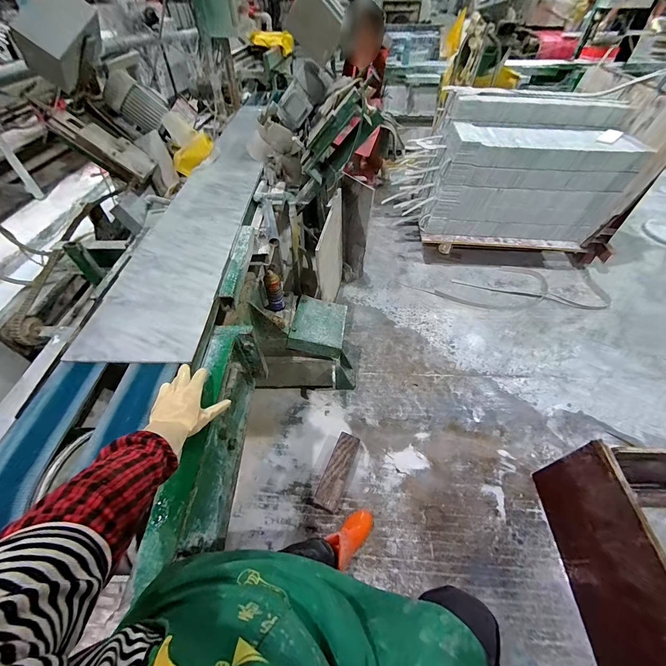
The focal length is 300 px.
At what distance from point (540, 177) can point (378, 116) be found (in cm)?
92.7

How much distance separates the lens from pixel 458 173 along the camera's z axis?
5.087 ft

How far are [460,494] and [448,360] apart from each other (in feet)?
2.043

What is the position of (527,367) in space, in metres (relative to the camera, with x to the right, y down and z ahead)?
(0.969, 0.173, 1.483)

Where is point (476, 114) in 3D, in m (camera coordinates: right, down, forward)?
(0.761, -1.164, 1.583)

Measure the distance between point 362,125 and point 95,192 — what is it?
2.147 m

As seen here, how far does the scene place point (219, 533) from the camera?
64.7 cm

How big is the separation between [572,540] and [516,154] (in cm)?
161.0

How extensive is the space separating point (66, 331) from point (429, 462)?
1.257 metres

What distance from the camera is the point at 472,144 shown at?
4.714ft

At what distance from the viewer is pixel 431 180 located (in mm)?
1868

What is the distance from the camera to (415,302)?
1.738 meters

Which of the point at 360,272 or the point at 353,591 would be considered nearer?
the point at 353,591

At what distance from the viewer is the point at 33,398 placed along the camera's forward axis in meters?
0.597

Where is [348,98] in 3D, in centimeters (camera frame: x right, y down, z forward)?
(5.3, -82.0, 104.0)

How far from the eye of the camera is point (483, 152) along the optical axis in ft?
4.759

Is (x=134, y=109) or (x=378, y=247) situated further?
(x=378, y=247)

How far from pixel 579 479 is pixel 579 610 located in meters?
0.383

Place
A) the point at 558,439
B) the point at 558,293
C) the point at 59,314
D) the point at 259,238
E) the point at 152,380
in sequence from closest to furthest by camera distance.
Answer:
the point at 152,380 → the point at 259,238 → the point at 558,439 → the point at 59,314 → the point at 558,293

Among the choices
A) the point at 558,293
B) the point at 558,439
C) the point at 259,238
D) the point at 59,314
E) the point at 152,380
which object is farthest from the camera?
the point at 558,293

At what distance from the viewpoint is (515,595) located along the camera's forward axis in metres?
0.936

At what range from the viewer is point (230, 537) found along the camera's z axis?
1016 millimetres

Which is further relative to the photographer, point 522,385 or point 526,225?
point 526,225
